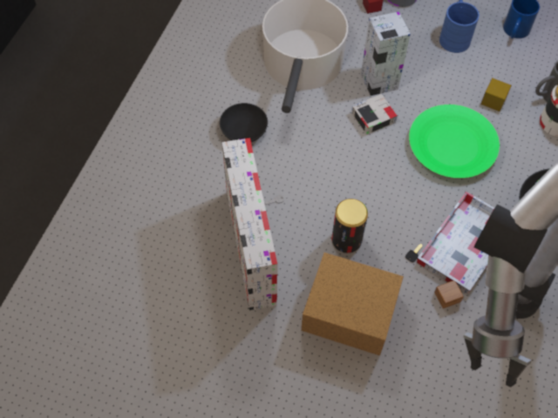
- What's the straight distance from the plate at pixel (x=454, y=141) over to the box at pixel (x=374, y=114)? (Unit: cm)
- roughly 19 cm
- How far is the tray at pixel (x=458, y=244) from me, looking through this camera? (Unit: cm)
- It's 166 cm away.
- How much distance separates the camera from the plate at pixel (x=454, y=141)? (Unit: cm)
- Looks like 179 cm.
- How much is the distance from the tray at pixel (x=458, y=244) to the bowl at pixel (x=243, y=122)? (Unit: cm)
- Approximately 56 cm.
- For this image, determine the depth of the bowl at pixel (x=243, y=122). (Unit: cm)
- 181 cm, roughly.
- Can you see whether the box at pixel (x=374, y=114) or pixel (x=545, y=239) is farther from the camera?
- The box at pixel (x=374, y=114) is more distant.
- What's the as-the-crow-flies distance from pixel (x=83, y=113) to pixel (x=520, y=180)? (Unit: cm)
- Around 152 cm, point to point.
